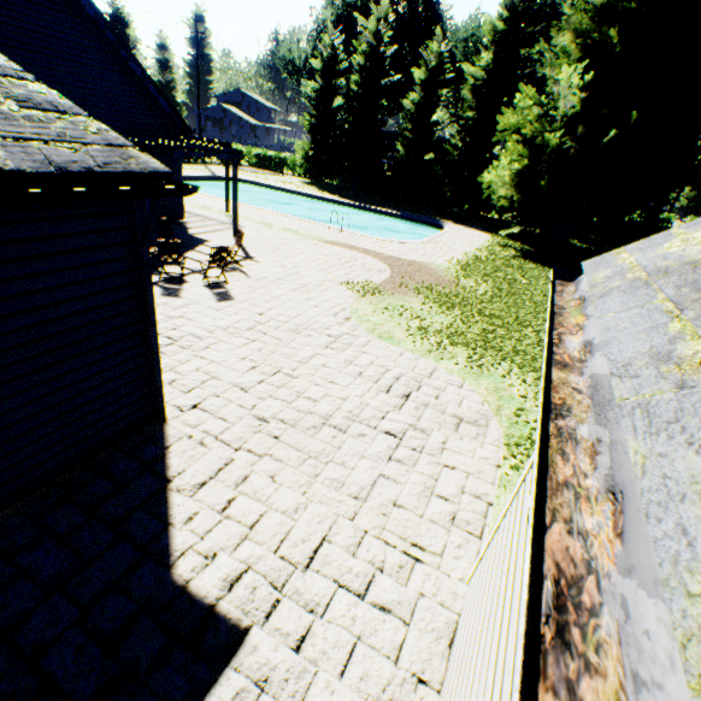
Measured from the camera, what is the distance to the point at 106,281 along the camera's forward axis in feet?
14.3

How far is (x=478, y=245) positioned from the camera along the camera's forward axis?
22895 millimetres

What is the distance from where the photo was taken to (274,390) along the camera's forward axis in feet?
22.7

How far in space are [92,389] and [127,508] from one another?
4.94 ft

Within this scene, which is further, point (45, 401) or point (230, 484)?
point (230, 484)

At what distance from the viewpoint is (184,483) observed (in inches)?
190

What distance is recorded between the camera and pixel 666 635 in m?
0.74

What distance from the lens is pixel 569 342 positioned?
2.27 m

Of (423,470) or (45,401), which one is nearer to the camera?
(45,401)

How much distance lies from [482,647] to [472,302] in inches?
449

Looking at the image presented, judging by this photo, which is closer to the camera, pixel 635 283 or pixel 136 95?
pixel 635 283

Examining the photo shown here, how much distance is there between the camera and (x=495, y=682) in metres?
2.14

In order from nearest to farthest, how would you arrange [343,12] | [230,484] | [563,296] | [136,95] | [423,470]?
1. [563,296]
2. [230,484]
3. [423,470]
4. [136,95]
5. [343,12]

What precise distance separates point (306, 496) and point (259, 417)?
175 cm

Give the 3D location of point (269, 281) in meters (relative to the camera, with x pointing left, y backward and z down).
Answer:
(2.55, -11.99, -2.14)

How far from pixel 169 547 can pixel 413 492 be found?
314 centimetres

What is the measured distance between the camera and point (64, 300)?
3998 millimetres

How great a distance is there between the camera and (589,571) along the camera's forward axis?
36.9 inches

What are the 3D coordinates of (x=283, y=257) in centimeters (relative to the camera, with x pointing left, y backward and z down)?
(254, -1456, -349)

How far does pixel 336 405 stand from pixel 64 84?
1331cm

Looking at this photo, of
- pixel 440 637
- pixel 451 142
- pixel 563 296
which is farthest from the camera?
pixel 451 142

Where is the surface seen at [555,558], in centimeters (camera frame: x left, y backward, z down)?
(-51, -95, 52)

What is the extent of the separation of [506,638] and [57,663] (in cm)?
357
